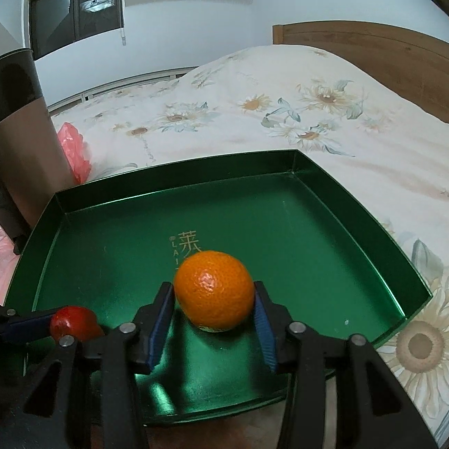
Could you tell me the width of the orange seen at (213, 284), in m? 0.038 m
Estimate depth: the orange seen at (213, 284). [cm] 9.5 cm
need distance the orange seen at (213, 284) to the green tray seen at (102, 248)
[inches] 5.0 in
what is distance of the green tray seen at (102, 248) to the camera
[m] 0.172 m
